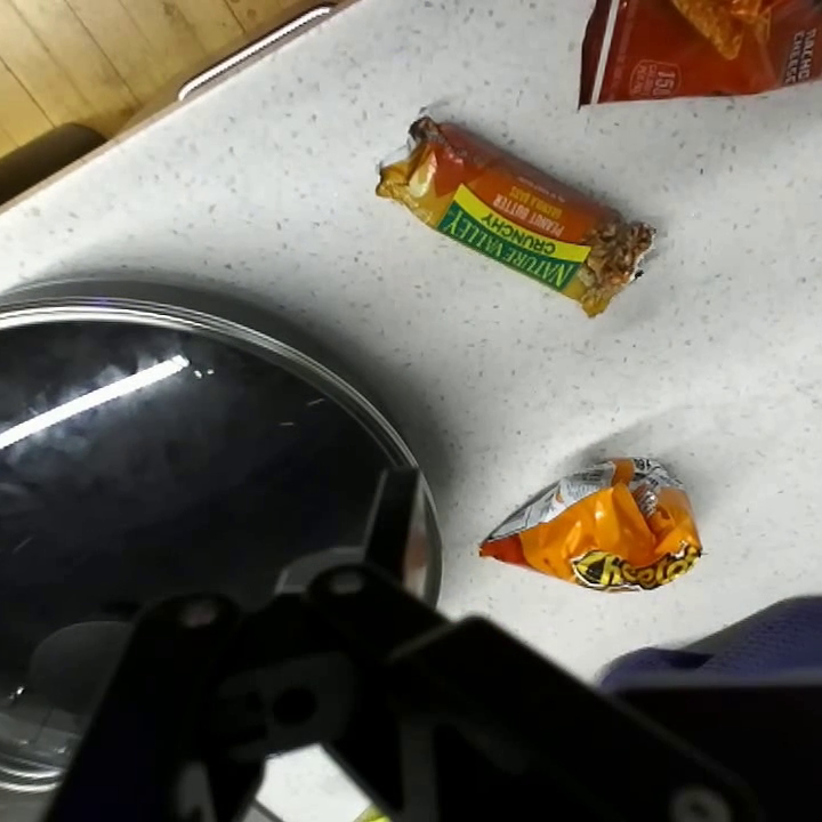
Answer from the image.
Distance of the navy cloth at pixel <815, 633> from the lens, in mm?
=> 534
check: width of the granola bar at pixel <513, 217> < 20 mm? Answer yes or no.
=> No
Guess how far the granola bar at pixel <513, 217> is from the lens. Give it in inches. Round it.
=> 14
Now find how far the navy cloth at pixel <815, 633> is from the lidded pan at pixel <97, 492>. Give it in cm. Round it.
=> 43
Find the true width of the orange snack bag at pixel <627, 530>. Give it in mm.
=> 65
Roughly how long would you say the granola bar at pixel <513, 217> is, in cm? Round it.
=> 12
